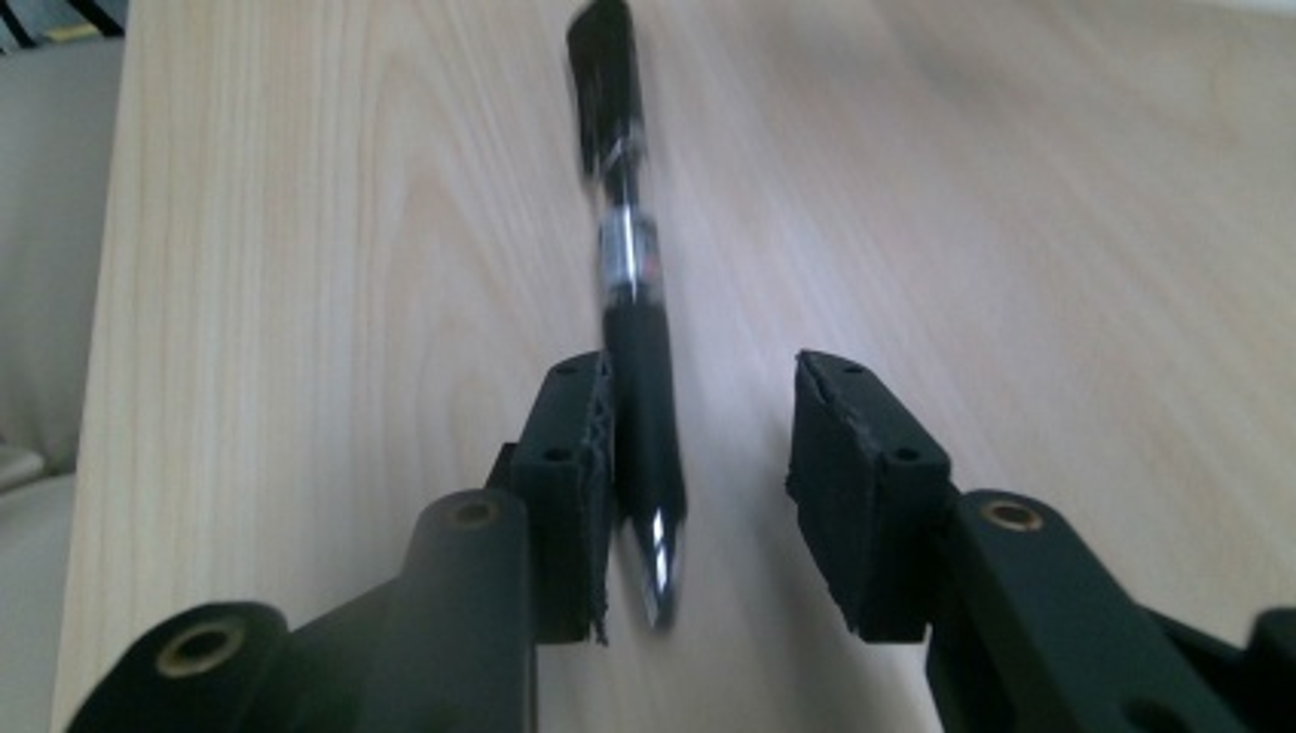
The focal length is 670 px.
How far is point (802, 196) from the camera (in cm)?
14.1
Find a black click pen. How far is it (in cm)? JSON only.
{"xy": [600, 35], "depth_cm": 15.6}
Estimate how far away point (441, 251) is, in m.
0.14
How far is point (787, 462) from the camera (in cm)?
11.7
